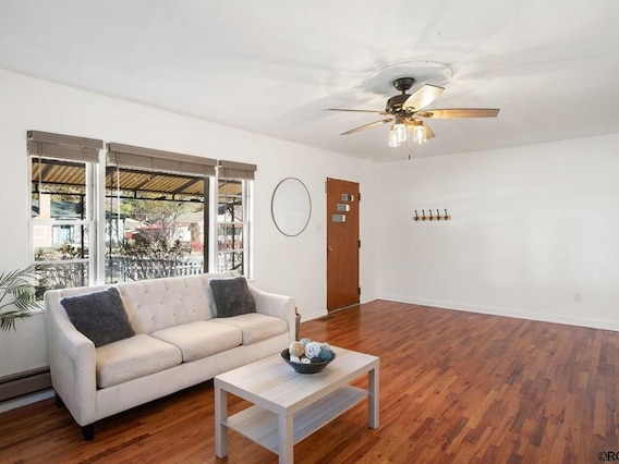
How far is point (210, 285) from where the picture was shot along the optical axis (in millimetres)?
3577

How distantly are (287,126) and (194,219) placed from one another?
58.9 inches

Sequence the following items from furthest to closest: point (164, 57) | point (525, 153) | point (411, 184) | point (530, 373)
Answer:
point (411, 184) > point (525, 153) > point (530, 373) > point (164, 57)

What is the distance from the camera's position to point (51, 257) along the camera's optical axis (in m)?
2.94

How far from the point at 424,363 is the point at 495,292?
8.70 feet

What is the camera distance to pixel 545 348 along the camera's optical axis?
4.09 m

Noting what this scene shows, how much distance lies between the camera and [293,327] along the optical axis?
3.65 meters

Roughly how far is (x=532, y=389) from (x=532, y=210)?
3.09 meters

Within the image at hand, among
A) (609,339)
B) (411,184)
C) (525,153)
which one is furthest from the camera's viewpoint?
(411,184)

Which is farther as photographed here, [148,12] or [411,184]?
[411,184]

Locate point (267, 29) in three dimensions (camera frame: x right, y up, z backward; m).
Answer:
(-0.25, 1.19, -2.15)

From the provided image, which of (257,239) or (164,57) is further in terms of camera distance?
(257,239)

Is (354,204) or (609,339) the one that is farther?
(354,204)

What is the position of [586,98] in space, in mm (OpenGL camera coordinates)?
(2506, 1209, -3426)

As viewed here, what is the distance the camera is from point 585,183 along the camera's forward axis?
16.3ft

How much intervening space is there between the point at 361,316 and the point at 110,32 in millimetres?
4531

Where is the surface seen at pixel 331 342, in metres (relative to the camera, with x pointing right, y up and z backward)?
(0.25, -1.26, -4.20)

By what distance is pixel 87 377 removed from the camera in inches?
86.8

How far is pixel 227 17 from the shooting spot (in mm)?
2019

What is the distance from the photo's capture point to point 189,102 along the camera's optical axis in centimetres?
337

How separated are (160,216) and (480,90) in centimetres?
320

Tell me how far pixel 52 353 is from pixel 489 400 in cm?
330

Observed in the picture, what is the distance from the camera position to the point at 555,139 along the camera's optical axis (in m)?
5.07
